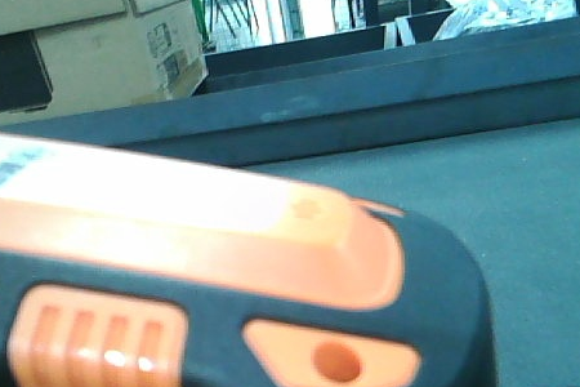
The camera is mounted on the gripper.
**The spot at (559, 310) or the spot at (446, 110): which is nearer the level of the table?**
The spot at (559, 310)

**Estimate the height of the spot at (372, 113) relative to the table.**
3.3 cm

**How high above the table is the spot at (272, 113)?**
4.9 cm

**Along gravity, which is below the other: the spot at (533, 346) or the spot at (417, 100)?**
The spot at (533, 346)

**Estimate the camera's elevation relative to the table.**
21.4 cm

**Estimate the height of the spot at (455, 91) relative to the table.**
4.3 cm

